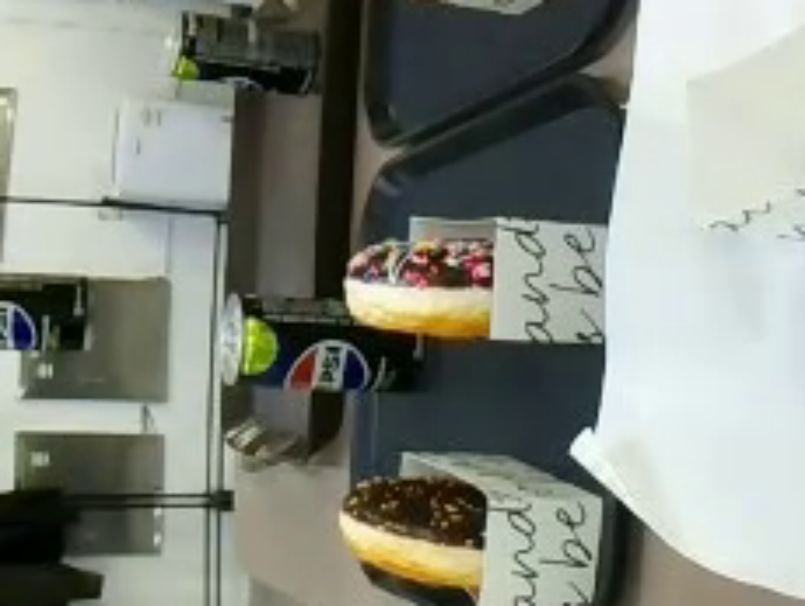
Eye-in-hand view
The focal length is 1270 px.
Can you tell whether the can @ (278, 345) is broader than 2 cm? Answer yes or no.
yes
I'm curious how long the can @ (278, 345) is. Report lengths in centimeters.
11.7 cm
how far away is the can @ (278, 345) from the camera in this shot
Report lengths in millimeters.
702 mm
